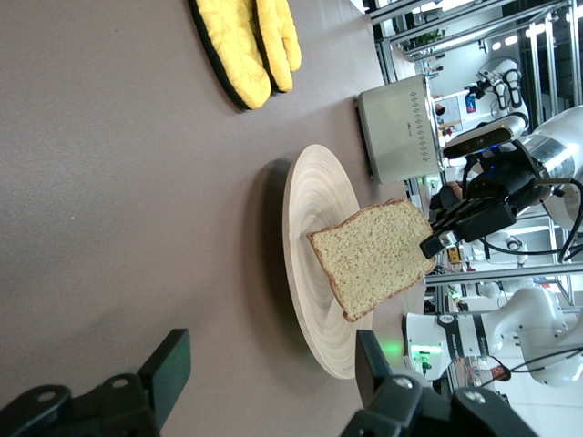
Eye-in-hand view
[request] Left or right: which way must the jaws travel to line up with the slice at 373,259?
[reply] right
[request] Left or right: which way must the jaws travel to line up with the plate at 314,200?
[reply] right
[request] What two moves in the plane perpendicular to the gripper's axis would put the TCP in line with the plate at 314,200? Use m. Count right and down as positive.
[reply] 0.037, -0.064
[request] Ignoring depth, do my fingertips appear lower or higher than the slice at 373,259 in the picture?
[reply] lower
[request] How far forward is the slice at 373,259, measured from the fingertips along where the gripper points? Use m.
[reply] 0.296
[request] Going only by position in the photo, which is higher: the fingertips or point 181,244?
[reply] point 181,244
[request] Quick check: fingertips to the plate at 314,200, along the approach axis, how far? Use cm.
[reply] 32.3
